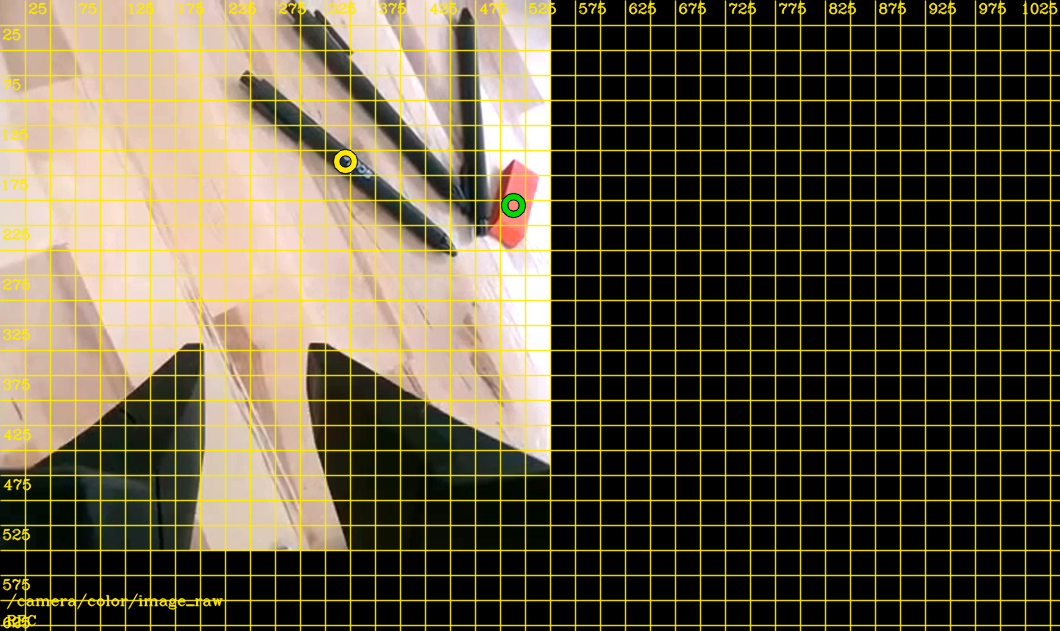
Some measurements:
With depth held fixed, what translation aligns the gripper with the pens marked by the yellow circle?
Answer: Right by 0.054 meters, up by 0.022 meters
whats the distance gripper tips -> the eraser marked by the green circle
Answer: 0.240 meters
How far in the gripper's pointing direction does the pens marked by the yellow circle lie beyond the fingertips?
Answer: 0.158 meters
